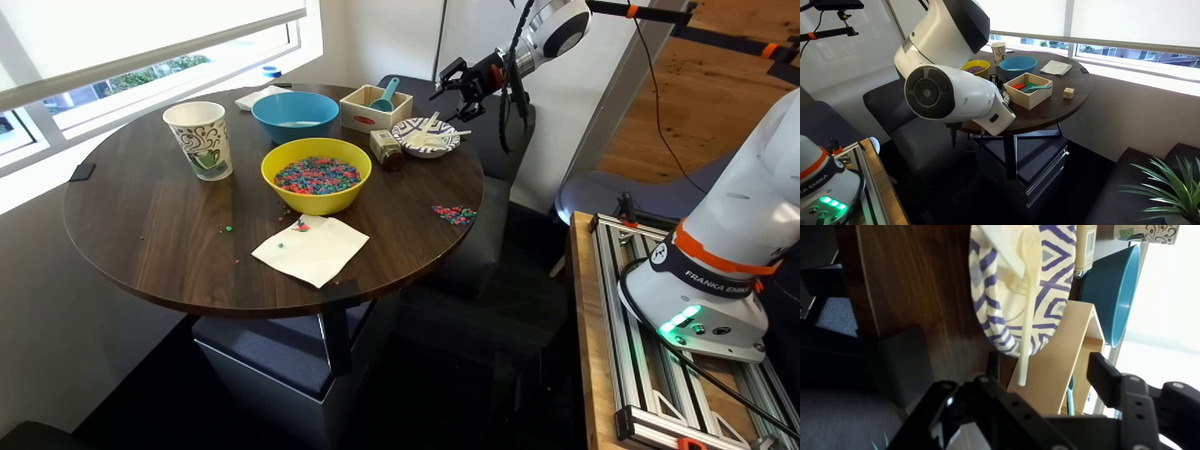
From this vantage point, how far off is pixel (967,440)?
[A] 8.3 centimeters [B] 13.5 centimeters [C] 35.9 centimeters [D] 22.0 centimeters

D

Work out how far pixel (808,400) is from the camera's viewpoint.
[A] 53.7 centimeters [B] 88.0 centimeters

B

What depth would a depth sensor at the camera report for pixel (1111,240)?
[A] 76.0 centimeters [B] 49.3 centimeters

B

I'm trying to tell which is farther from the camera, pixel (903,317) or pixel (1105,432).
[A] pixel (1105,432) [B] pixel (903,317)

B

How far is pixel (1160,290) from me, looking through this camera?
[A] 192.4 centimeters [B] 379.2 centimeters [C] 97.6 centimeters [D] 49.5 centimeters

C

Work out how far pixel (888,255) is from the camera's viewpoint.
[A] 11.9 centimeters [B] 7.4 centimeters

A

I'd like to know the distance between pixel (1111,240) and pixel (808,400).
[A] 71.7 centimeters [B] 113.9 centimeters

B

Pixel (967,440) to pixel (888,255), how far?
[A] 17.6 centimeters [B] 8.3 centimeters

A

